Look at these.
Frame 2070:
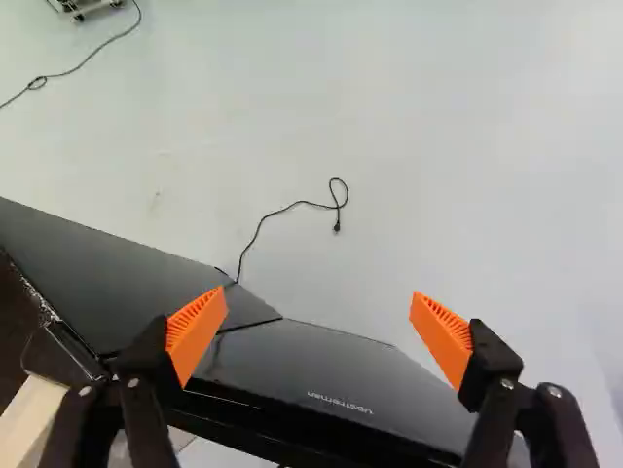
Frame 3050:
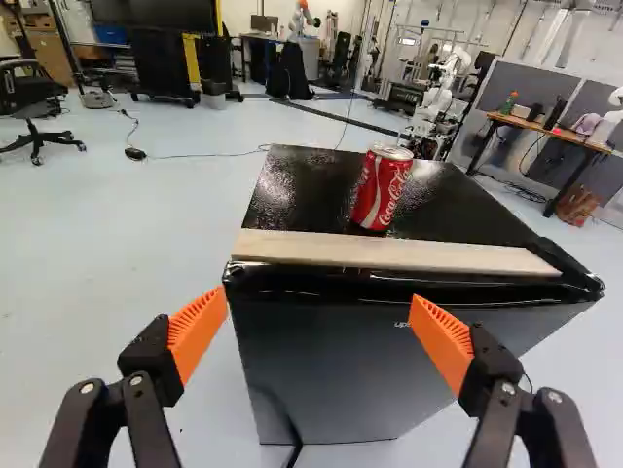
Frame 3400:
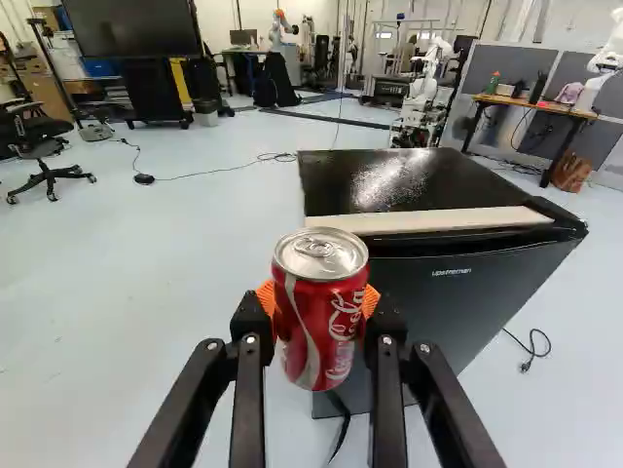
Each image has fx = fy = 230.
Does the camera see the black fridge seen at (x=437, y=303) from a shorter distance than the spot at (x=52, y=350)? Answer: yes
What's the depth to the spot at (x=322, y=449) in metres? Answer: I'd estimate 0.74 m.
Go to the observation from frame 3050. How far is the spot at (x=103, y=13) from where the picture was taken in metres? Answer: Approximately 2.71 m.
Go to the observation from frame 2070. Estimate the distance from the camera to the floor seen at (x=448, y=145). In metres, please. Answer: It's roughly 1.17 m from the lens.
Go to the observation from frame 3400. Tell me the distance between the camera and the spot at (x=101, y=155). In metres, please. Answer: Approximately 2.76 m.
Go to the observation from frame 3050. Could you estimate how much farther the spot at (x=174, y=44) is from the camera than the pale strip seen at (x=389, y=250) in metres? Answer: Close to 2.75 m.
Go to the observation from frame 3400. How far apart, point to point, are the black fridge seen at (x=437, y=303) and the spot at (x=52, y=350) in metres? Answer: Somewhere around 1.47 m.
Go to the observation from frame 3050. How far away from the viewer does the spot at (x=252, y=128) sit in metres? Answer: It's roughly 3.15 m from the lens.
